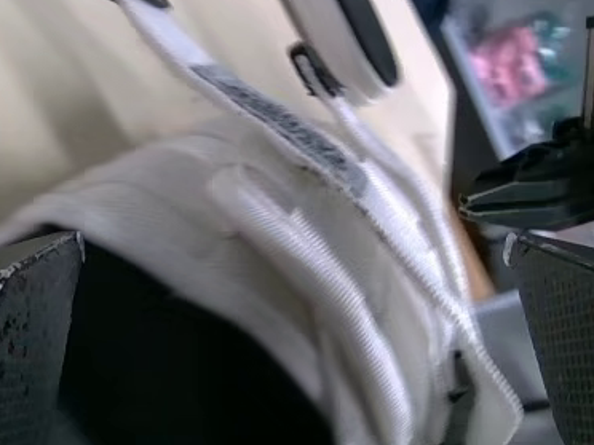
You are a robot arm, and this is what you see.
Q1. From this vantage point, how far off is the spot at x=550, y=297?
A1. 9 centimeters

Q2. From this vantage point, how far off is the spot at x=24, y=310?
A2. 8 centimeters

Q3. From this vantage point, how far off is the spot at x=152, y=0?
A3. 12 centimeters

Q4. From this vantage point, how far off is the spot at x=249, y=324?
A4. 12 centimeters

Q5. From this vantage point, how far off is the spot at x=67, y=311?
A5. 9 centimeters

